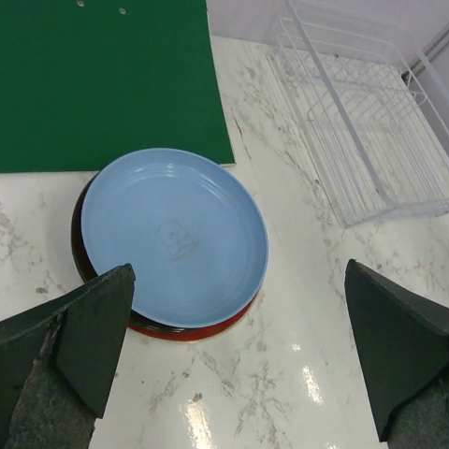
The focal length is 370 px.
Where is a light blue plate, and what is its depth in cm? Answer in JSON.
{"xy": [166, 212], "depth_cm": 39.7}
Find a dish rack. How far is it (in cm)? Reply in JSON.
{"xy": [389, 159], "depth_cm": 70.7}
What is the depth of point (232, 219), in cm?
43.2
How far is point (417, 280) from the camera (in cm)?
58.8
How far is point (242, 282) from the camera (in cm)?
39.5
